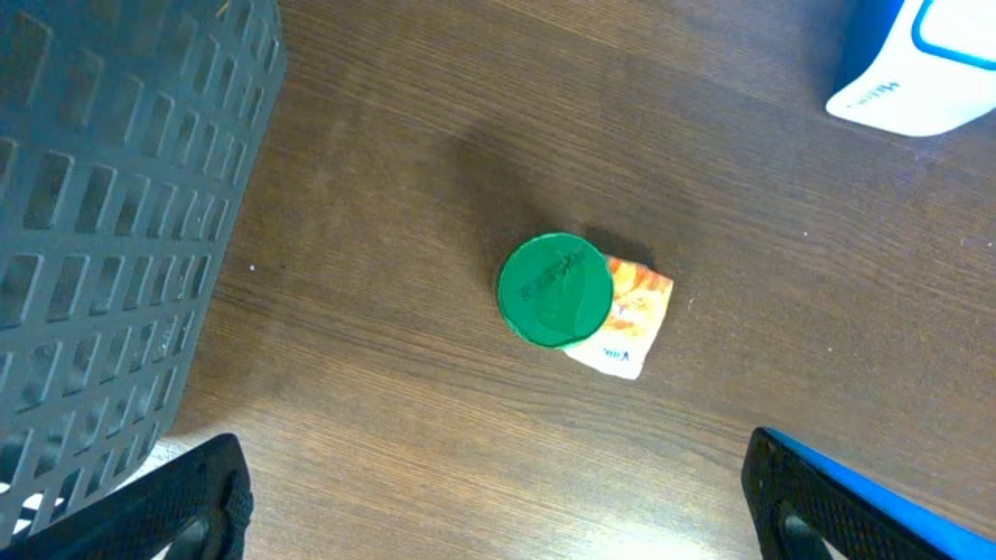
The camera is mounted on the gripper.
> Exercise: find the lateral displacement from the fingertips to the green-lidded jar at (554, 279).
3.1 centimetres right, roughly.
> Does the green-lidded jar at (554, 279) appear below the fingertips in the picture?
No.
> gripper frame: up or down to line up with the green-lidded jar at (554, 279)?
It's down.
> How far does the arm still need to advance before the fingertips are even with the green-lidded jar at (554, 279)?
About 18.7 centimetres along the axis.
